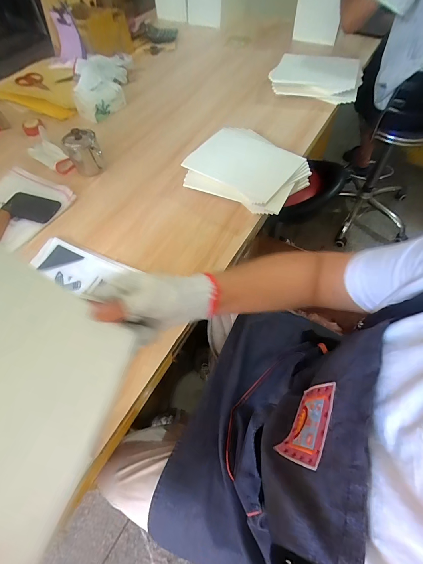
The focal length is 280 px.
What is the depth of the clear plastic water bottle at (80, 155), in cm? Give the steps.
Opposite edges: (74, 128), (92, 176)
Actual size across the line of sight ≈ 14.3 cm
Size in the image = √((92 - 74)² + (176 - 128)²) = 51 px
Distance from the camera = focal length × actual size / size in the image = 280 × 14.3 / 51 = 78.5 cm
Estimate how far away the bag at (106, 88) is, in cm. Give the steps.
Opposite edges: (98, 54), (98, 122)
Actual size across the line of sight ≈ 23.4 cm
Size in the image = 122 - 54 = 68 px
Distance from the camera = focal length × actual size / size in the image = 280 × 23.4 / 68 = 96.4 cm
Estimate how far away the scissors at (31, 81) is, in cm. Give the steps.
Opposite edges: (15, 82), (48, 87)
Actual size across the line of sight ≈ 12.1 cm
Size in the image = √((48 - 15)² + (87 - 82)²) = 33 px
Distance from the camera = focal length × actual size / size in the image = 280 × 12.1 / 33 = 102.7 cm
